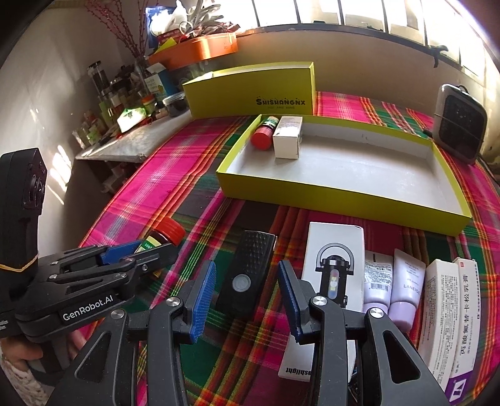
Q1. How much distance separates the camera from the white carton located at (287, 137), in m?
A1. It's 0.208m away.

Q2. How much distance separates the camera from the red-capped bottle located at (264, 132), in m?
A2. It's 0.231m away.

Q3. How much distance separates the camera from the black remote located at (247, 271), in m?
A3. It's 0.129m away.

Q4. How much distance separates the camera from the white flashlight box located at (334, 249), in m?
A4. It's 0.117m away.

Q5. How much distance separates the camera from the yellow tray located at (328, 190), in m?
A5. It's 0.149m away.

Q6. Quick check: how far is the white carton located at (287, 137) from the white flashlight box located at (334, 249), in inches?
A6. Roughly 5.7in in a straight line.

